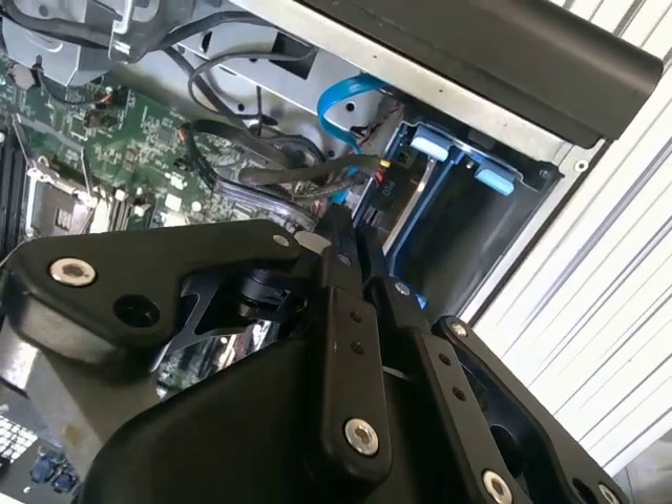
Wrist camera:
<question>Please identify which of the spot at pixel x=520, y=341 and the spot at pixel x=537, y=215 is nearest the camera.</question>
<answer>the spot at pixel x=537, y=215</answer>
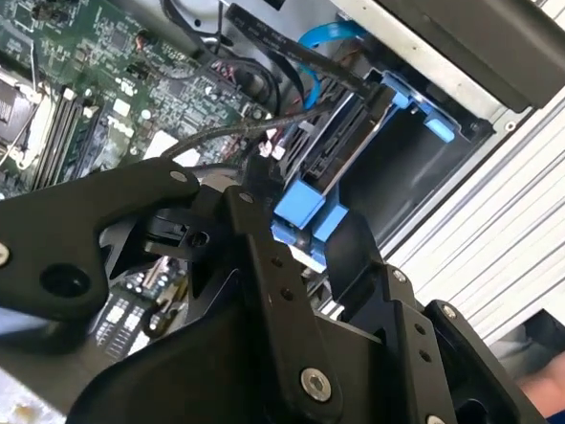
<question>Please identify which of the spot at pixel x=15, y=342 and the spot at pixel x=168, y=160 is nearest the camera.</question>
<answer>the spot at pixel x=15, y=342</answer>
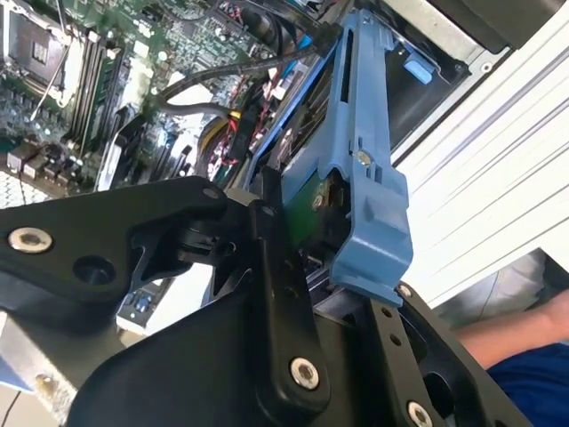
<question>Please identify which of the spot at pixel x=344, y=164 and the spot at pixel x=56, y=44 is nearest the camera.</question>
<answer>the spot at pixel x=344, y=164</answer>
